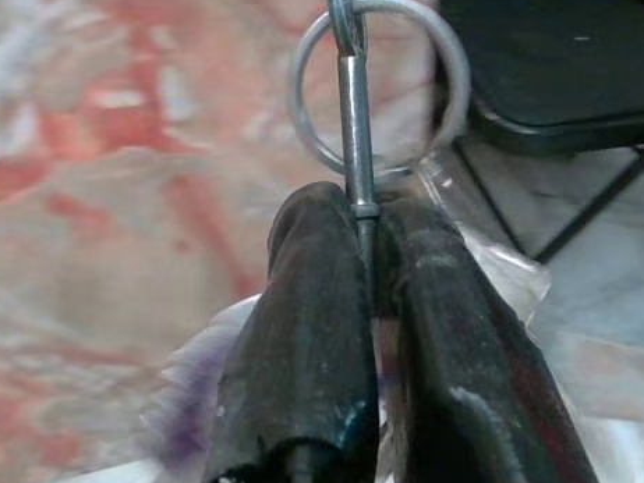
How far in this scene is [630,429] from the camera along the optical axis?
0.837 metres

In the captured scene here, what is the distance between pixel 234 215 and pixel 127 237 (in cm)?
7.0

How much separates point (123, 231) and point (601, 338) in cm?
86.7

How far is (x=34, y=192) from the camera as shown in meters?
0.329

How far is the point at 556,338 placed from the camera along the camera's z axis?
3.140 feet

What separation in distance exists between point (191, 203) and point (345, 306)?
0.307m

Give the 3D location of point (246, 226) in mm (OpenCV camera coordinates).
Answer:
(-51, -10, 375)

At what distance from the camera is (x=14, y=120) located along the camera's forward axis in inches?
11.77

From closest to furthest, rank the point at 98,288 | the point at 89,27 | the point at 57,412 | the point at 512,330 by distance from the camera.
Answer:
the point at 512,330, the point at 89,27, the point at 98,288, the point at 57,412

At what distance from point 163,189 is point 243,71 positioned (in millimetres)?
90

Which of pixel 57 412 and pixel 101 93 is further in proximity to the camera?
pixel 57 412

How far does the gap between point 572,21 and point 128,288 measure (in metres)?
0.820

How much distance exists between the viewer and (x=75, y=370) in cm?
43.1

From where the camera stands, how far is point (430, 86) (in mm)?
341

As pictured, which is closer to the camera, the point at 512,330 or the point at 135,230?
the point at 512,330

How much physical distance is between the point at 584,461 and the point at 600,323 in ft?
3.353

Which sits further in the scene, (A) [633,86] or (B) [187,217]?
(A) [633,86]

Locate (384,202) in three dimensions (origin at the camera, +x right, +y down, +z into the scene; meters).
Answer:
(0.010, -0.007, 0.094)

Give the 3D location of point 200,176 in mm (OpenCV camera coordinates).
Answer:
(-75, -40, 345)

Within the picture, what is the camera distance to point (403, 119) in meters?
0.350

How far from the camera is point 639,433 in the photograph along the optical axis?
83.2cm

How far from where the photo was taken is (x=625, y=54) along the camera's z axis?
82.2cm

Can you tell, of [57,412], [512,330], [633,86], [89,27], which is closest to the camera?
[512,330]
